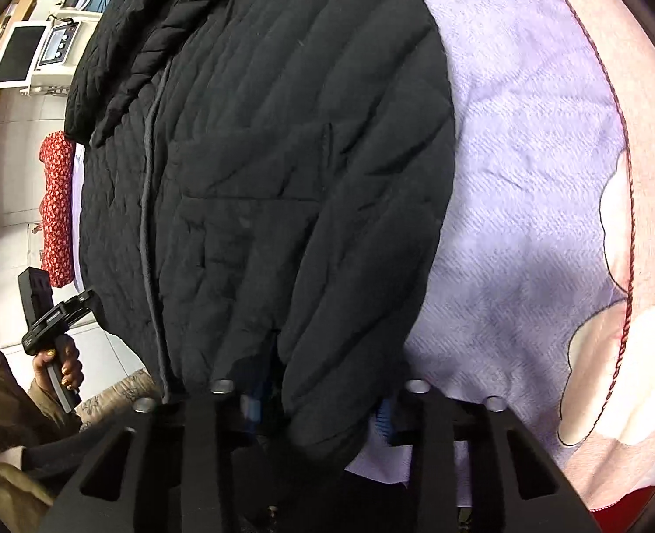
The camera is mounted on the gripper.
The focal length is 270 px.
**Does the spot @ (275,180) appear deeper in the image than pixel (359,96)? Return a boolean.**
true

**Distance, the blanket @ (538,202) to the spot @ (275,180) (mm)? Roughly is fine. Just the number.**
111

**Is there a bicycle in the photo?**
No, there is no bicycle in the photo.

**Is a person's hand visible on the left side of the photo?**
Yes, a hand is visible holding a dark device.

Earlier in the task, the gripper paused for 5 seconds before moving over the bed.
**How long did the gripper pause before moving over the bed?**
It paused for 5 seconds.

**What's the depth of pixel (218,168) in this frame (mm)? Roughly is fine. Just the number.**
123

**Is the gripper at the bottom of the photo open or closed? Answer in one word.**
Open

